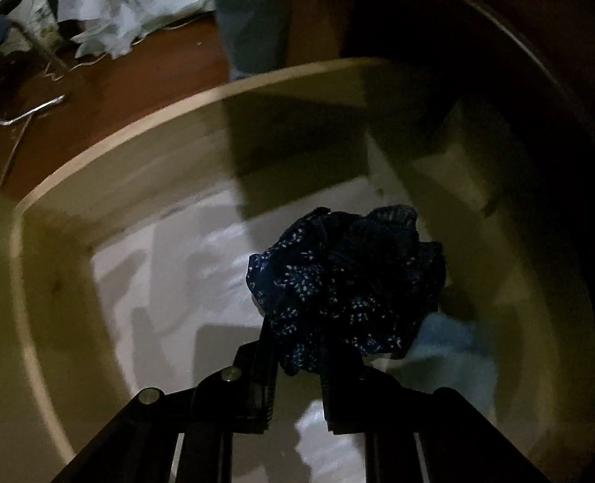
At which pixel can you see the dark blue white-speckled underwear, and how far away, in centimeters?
[345,288], 10.8 centimeters

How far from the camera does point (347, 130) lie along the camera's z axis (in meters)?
0.178

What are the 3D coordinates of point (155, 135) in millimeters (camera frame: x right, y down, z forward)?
(-66, -50, 107)

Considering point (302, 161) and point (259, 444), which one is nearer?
point (259, 444)

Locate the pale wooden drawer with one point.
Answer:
(56, 271)

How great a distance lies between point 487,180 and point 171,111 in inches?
8.01

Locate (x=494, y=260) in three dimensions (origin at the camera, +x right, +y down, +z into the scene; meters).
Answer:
(0.151, 0.013, 0.169)

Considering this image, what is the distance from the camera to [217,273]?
155 mm

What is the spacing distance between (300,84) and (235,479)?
22.9 cm

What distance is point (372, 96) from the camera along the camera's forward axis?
15.1 cm

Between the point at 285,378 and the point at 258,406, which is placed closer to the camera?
the point at 258,406

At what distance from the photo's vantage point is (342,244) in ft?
0.383

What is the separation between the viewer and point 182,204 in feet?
0.539

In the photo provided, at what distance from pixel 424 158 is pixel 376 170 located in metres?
0.046

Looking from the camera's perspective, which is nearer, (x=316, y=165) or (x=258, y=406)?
(x=258, y=406)

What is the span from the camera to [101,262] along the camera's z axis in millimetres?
149

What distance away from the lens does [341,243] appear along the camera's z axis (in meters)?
0.117

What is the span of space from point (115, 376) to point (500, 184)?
0.276m

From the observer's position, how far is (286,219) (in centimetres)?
16.6
